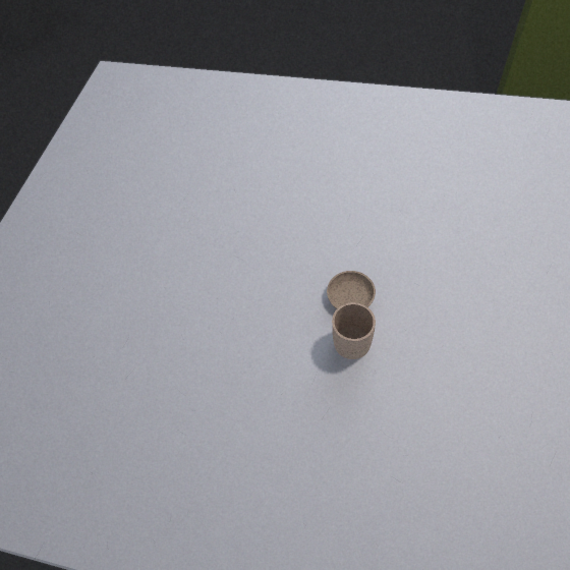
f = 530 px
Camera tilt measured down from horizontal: 59°
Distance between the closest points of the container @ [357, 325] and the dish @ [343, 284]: 0.009 meters
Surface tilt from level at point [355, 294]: 0°
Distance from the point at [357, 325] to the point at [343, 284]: 0.054 meters
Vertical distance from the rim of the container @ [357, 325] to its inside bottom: 0.045 meters
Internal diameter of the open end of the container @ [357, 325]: 0.037 meters
